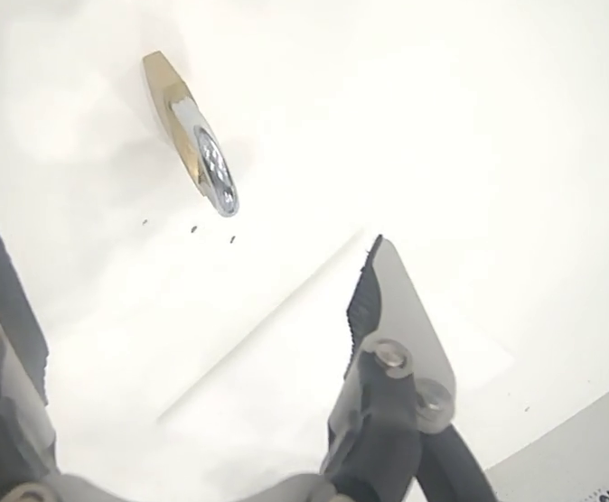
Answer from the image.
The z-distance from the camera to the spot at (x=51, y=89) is 13.1 cm.
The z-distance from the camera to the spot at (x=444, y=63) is 20.7 cm.
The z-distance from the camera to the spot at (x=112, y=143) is 15.4 cm.
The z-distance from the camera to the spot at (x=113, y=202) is 17.0 cm.
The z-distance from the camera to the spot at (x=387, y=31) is 18.2 cm.
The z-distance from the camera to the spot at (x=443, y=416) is 8.9 cm.
